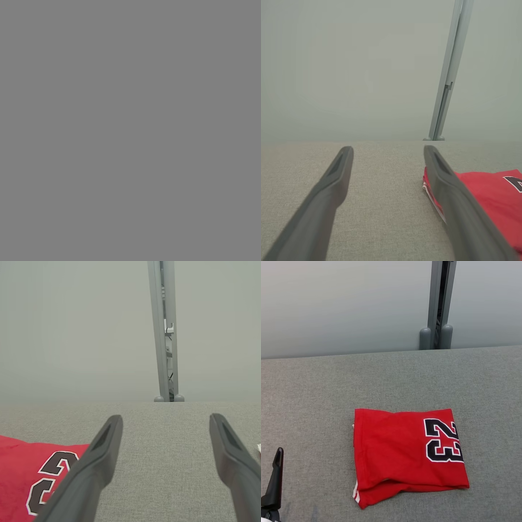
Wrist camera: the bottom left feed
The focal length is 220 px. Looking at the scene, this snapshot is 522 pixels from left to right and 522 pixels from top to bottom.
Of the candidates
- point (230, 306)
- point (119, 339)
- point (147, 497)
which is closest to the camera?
point (147, 497)

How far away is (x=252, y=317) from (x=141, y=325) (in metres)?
0.356

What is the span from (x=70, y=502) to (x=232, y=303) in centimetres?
73.5

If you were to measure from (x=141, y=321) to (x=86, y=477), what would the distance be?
2.325ft

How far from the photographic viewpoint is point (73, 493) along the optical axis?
6.6 centimetres

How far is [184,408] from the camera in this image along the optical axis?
0.472 meters

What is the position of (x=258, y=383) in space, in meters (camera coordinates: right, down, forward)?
(0.456, -0.031, 0.717)

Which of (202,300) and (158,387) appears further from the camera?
(158,387)

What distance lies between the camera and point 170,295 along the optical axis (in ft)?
2.246

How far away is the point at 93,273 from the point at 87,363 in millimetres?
295

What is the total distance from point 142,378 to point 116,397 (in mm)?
134

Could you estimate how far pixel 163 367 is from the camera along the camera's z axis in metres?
0.781

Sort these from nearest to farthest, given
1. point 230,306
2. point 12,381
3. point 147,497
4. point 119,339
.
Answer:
point 147,497
point 230,306
point 119,339
point 12,381

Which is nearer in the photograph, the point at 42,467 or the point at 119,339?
the point at 42,467

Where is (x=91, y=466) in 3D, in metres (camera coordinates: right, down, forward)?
(-0.014, 0.026, 0.078)

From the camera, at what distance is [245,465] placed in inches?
2.75

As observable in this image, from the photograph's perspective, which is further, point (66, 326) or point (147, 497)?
point (66, 326)

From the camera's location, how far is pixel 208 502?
0.248 metres

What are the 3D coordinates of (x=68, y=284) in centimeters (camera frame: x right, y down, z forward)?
(-19.2, -33.9, 72.9)

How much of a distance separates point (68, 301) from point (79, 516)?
785mm

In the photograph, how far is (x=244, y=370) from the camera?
2.339 ft

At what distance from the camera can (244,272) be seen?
0.602 meters

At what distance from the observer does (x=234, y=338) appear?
0.682 m
